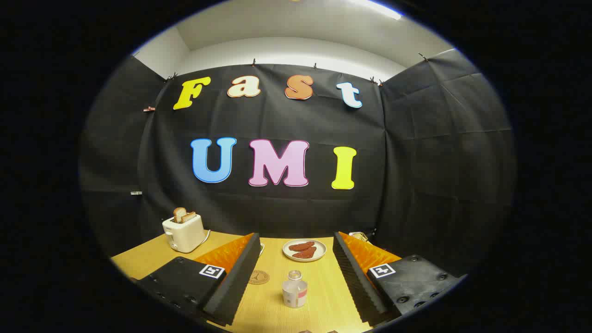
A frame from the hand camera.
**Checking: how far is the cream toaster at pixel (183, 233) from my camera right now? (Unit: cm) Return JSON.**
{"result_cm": 44.0}

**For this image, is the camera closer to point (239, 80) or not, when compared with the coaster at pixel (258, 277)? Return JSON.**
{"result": false}

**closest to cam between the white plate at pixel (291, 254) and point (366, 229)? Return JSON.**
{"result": "white plate at pixel (291, 254)"}

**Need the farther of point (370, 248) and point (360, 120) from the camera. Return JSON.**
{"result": "point (360, 120)"}

